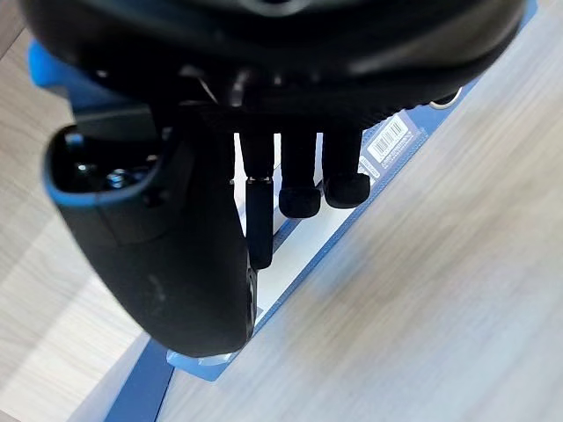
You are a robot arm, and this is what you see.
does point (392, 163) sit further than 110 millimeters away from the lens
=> yes
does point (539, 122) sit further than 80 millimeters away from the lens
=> yes
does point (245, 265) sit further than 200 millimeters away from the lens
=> no
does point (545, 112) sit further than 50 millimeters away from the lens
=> yes
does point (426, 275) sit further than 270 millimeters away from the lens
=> no
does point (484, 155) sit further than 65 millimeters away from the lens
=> yes
